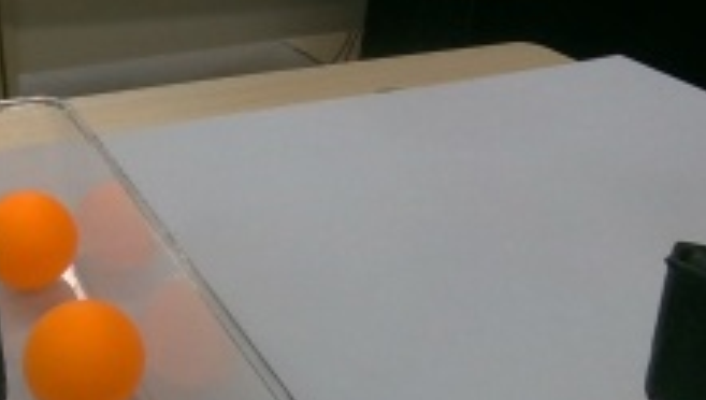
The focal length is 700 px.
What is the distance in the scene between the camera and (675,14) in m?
1.16

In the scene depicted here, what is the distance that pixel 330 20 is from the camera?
1.91 meters

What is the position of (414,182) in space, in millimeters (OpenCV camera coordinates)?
(35, -10, 429)

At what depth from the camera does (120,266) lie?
0.31 meters

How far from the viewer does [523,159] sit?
479 mm

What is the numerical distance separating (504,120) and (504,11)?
1.04 metres

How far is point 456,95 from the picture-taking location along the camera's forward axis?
554mm

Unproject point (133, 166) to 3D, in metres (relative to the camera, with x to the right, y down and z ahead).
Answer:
(-0.125, -0.019, 0.388)

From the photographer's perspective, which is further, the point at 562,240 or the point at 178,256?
the point at 562,240

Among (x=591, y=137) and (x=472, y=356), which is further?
(x=591, y=137)

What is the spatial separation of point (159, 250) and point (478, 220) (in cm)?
23.1

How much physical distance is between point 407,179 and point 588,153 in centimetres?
14.9

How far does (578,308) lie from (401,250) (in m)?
0.09

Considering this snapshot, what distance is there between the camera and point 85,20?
1483 mm

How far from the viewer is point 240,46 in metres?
1.77

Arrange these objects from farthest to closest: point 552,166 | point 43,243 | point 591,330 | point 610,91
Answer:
point 610,91
point 552,166
point 591,330
point 43,243

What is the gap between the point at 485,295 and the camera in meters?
0.34

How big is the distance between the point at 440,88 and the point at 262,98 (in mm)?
138

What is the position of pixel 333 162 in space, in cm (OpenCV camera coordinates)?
(-1.3, -2.2, 43.2)

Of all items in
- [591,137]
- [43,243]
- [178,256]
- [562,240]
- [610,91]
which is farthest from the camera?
[610,91]

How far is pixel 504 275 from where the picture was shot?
36.2 cm

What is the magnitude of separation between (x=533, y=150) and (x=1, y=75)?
50.39 inches

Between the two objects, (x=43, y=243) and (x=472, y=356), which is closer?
(x=43, y=243)
